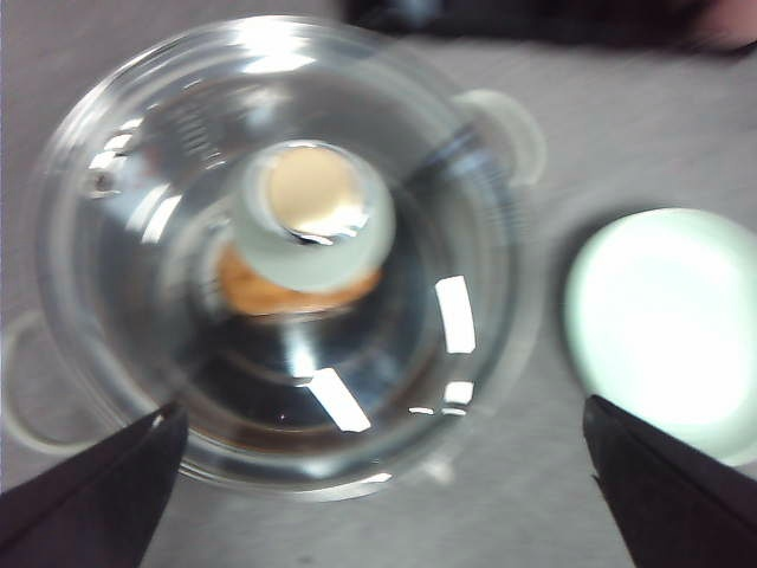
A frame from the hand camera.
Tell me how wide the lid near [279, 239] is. 235 millimeters.
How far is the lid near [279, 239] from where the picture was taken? 220 millimeters.
